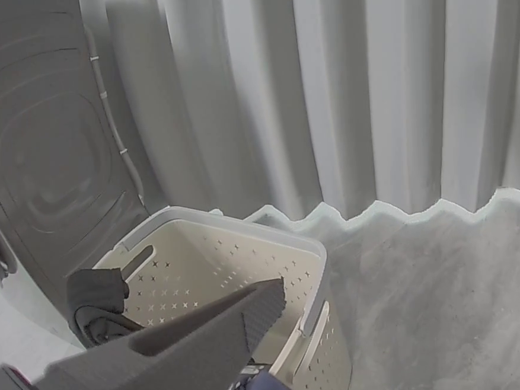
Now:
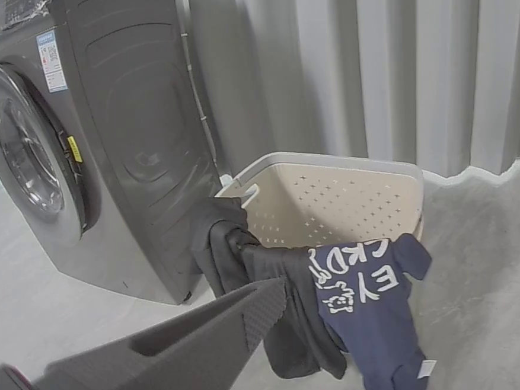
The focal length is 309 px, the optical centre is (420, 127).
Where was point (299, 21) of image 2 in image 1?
[229, 33]
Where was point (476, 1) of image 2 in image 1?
[439, 1]
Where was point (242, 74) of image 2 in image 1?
[173, 96]
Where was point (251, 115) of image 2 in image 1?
[186, 141]
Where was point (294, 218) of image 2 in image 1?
[207, 279]
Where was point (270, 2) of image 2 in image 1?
[192, 12]
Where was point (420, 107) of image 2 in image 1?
[375, 133]
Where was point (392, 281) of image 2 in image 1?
out of view
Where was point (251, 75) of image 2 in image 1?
[180, 97]
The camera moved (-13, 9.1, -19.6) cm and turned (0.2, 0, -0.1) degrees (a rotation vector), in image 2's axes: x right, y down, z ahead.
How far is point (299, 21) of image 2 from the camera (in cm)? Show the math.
Same point in image 1: (229, 33)
Lens distortion: too large to triangulate
Estimated depth ≈ 95.1 cm
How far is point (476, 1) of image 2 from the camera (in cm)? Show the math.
Same point in image 1: (439, 1)
Lens distortion: too large to triangulate
Estimated depth ≈ 94.8 cm
